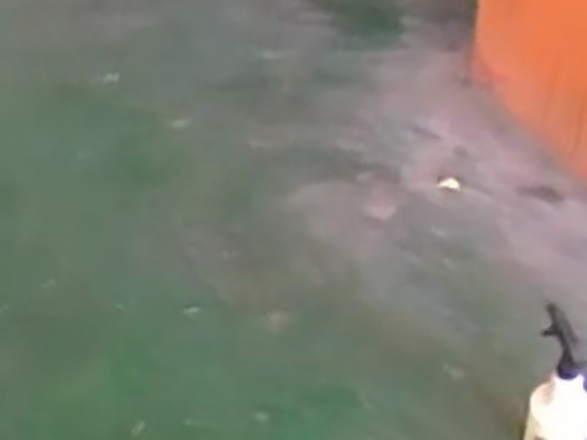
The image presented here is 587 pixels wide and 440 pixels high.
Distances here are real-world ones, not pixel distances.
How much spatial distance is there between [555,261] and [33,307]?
897 millimetres

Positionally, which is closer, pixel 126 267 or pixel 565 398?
pixel 565 398

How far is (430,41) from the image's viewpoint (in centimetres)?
242.3

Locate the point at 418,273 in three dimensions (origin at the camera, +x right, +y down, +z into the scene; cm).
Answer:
(20.9, 9.0, 191.2)

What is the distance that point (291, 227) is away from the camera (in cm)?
205.0

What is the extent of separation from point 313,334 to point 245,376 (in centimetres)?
13.4

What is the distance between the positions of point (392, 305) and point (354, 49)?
0.671 metres

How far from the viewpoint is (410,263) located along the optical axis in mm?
1932

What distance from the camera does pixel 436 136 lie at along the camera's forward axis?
223.8cm

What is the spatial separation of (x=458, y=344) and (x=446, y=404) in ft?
0.408

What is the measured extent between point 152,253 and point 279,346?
0.979 ft

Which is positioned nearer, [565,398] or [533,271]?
[565,398]

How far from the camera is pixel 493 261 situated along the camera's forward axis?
6.295 feet

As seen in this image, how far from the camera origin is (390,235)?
202.7 cm

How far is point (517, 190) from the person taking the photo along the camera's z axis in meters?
1.948

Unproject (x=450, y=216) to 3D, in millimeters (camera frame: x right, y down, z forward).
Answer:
(288, -6, 2100)

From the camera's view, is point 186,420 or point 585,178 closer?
point 186,420

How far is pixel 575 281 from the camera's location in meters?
1.921

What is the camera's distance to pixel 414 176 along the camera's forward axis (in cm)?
217.2

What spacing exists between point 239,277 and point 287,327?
144 millimetres

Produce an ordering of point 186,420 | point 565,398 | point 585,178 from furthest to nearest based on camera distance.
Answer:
point 585,178 → point 186,420 → point 565,398

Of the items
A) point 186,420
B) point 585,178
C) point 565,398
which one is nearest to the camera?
point 565,398

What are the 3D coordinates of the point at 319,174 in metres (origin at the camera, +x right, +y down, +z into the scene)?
(0.049, -0.085, 2.133)
